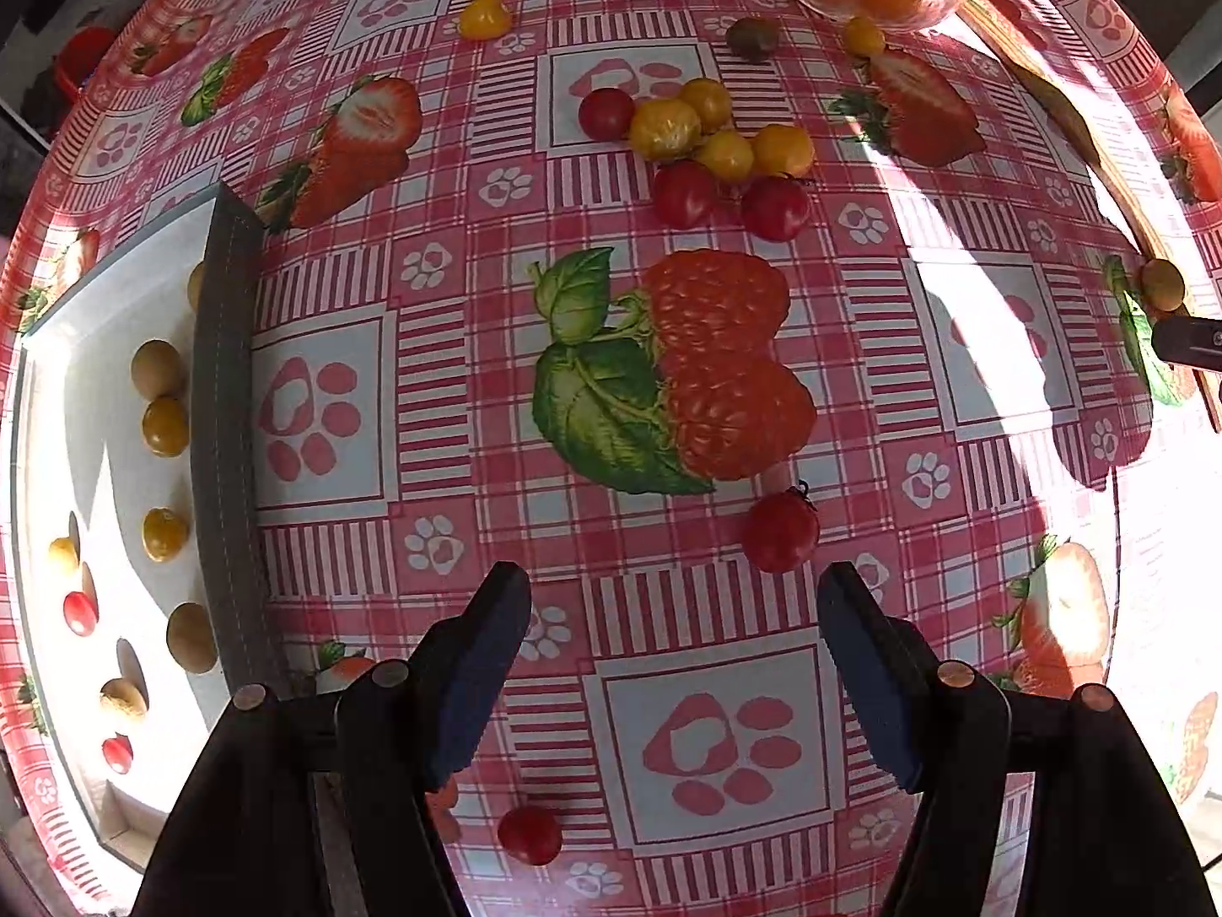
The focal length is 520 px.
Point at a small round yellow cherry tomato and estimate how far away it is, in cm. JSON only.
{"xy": [487, 19], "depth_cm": 16.8}
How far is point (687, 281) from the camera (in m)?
0.163
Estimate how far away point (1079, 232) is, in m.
0.183
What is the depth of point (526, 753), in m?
0.134
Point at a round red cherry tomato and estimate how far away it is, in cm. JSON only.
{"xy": [783, 522], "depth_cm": 13.7}
